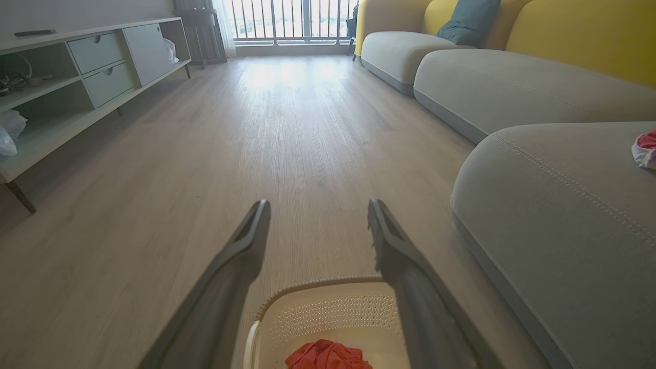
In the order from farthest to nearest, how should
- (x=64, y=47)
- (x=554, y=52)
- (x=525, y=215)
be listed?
(x=554, y=52) → (x=64, y=47) → (x=525, y=215)

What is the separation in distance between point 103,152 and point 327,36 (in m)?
2.953

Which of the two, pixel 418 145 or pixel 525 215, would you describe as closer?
pixel 525 215

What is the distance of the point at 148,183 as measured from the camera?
960mm

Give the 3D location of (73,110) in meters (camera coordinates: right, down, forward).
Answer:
(-1.129, -0.300, 1.071)

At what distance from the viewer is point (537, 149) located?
475 mm

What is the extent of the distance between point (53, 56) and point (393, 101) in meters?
1.738

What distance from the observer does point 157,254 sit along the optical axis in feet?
2.257

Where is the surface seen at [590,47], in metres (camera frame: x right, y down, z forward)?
(1.201, -0.590, 1.062)

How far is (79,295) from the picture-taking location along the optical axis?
58.5 cm

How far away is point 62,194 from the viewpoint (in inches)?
35.51

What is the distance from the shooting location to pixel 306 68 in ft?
8.337

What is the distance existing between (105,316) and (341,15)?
3.609m

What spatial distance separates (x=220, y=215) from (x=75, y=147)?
1.009m

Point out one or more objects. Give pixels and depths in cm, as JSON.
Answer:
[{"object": "basket", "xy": [328, 308], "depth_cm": 47.9}, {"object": "low pale media cabinet", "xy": [77, 81], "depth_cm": 101.1}]

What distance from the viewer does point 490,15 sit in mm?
1511

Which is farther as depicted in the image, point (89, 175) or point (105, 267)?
point (89, 175)

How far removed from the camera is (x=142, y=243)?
0.722 meters
